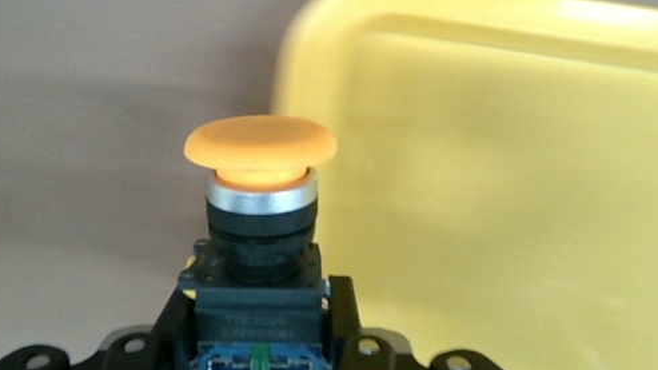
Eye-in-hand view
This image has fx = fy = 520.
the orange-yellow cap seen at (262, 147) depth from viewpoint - 13.2 cm
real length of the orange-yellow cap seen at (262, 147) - 4.0 cm
